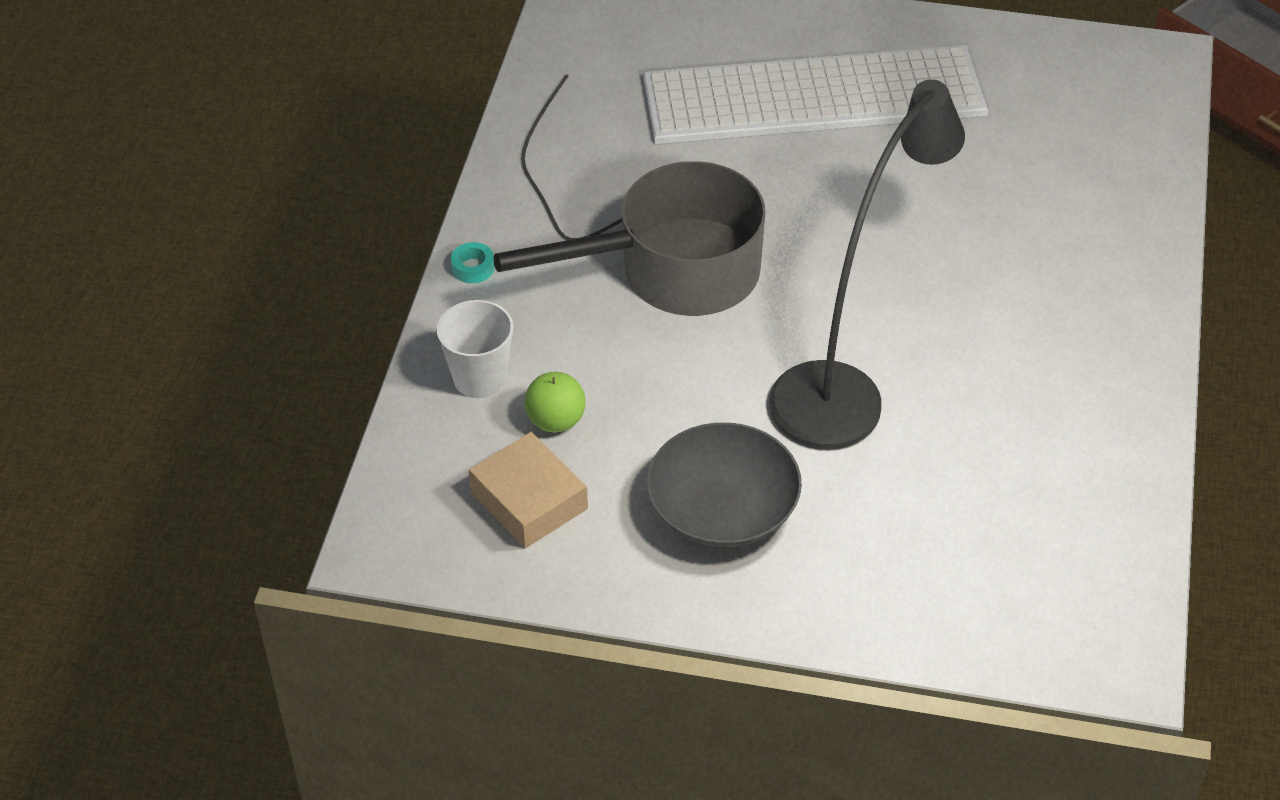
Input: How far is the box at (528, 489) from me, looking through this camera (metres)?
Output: I'd estimate 2.35 meters.
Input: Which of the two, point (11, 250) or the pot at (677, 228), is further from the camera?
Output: The farther one is point (11, 250).
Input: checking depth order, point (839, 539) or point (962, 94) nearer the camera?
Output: Going with point (839, 539).
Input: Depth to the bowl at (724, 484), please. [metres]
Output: Around 2.40 meters.
